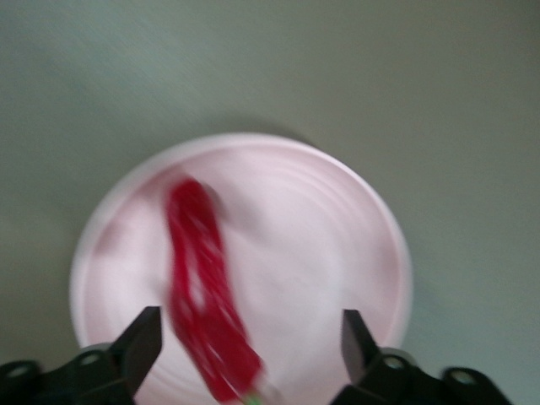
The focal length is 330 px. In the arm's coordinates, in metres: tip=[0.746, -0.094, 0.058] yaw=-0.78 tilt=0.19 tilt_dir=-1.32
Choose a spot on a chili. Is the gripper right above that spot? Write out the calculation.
Chili: pixel (207, 296)
Spot straight below the gripper: (244, 290)
Gap right in the image ≈ -0.023 m
Gap up in the image ≈ 0.007 m
Image right, in the arm's axes = (cos(yaw), sin(yaw)) = (cos(-0.78), sin(-0.78)) = (0.711, -0.703)
Image up, in the arm's axes = (-sin(yaw), cos(yaw)) = (0.703, 0.711)
Move = gap right × image right + gap up × image up = -0.023 × (0.711, -0.703) + 0.007 × (0.703, 0.711) = (-0.011, 0.021) m
New position = tip + move = (0.746, -0.094) + (-0.011, 0.021) = (0.735, -0.073) m
Distance to move = √((-0.011)² + 0.021²) = 0.024 m
Lined up (within 0.02 m)? 0.024 ≥ 0.02, so no
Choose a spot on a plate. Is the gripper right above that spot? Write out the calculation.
Plate: pixel (320, 252)
Spot straight below the gripper: (244, 290)
Gap right in the image ≈ 0.049 m
Gap up in the image ≈ 0.022 m
Image right, in the arm's axes = (cos(yaw), sin(yaw)) = (cos(-0.78), sin(-0.78)) = (0.711, -0.703)
Image up, in the arm's axes = (-sin(yaw), cos(yaw)) = (0.703, 0.711)
Move = gap right × image right + gap up × image up = 0.049 × (0.711, -0.703) + 0.022 × (0.703, 0.711) = (0.050, -0.019) m
New position = tip + move = (0.746, -0.094) + (0.050, -0.019) = (0.796, -0.113) m
Distance to move = √(0.050² + (-0.019)²) = 0.053 m
Lined up (within 0.02 m)? 0.053 ≥ 0.02, so no
